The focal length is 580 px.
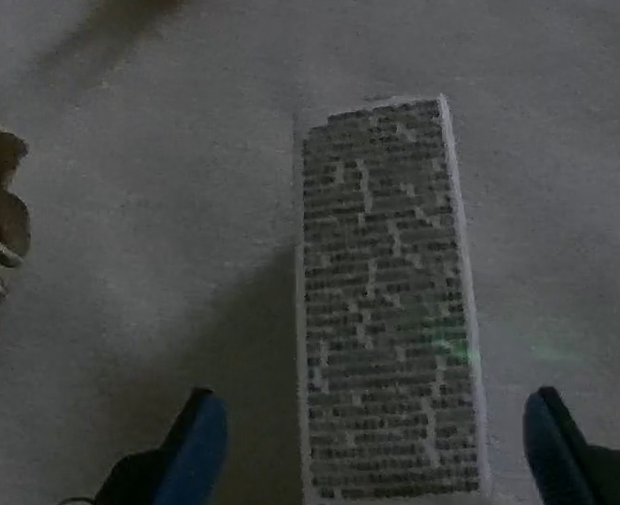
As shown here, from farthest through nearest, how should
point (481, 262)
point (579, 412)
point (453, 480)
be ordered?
point (481, 262)
point (579, 412)
point (453, 480)

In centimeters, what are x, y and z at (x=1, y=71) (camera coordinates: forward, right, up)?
(25.2, -15.8, 9.0)

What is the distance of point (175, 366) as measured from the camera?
17.4 centimetres

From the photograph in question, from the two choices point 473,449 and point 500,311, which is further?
point 500,311

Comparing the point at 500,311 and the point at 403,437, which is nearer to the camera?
the point at 403,437

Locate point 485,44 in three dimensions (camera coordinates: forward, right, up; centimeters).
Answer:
(18.3, 5.9, 7.2)

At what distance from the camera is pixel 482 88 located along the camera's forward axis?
0.178 metres

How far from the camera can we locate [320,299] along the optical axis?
12.1 cm

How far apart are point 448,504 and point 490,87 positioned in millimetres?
132

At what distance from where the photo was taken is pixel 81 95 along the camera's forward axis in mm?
226

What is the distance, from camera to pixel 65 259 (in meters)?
0.199

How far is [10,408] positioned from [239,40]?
0.531 feet

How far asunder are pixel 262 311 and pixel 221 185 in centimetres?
4.7

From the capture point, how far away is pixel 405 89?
0.185 m

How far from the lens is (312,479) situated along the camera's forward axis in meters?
0.109

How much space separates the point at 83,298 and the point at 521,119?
0.159 meters

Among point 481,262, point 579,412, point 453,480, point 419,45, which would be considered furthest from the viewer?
point 419,45

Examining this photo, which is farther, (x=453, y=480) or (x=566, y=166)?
(x=566, y=166)

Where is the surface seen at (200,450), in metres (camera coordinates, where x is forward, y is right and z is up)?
(0.103, -0.021, -0.037)

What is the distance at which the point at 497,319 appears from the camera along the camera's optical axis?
15.2cm

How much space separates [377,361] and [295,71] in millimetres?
123

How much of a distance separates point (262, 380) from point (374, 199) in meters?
0.069

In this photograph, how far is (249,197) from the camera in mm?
187
